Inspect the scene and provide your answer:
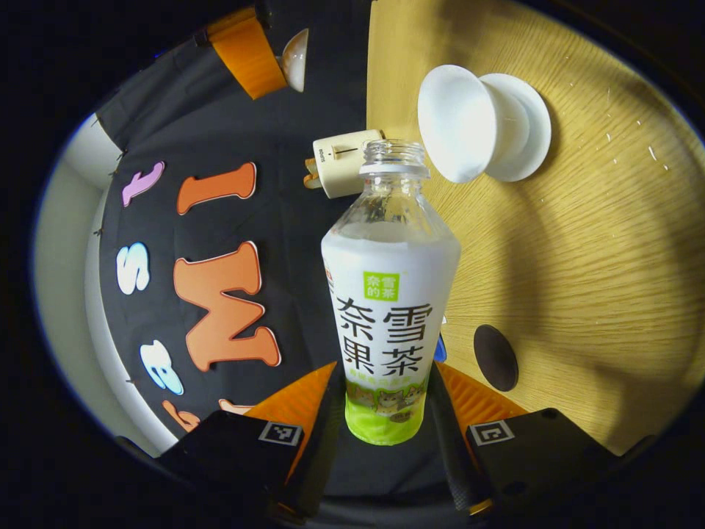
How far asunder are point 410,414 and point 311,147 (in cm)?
54.0

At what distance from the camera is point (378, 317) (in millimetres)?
83

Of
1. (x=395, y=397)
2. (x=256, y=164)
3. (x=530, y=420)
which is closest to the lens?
(x=530, y=420)

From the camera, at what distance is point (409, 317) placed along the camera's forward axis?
0.082m

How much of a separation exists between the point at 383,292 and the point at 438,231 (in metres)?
0.032

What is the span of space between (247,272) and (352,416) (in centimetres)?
44.2

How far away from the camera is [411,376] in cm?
9.7

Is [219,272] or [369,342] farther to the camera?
[219,272]

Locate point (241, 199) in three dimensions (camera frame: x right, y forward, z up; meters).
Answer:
(-0.260, 0.481, 0.168)

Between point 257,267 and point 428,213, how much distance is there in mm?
471

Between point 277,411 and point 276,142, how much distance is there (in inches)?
21.28

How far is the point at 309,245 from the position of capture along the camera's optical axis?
1.711 ft

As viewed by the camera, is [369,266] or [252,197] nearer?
[369,266]

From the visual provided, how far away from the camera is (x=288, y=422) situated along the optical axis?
0.252ft

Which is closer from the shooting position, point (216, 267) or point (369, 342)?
point (369, 342)

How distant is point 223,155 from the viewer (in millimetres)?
434

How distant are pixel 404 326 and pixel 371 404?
0.064 metres

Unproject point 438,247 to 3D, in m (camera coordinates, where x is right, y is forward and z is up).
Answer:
(0.029, 0.076, 0.007)

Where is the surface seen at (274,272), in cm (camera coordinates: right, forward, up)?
(-17.0, 48.9, -2.0)

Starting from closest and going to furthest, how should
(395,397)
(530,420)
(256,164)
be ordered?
(530,420)
(395,397)
(256,164)

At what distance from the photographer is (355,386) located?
10.8 cm

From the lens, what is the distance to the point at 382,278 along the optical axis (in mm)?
77

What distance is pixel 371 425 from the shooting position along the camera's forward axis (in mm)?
111
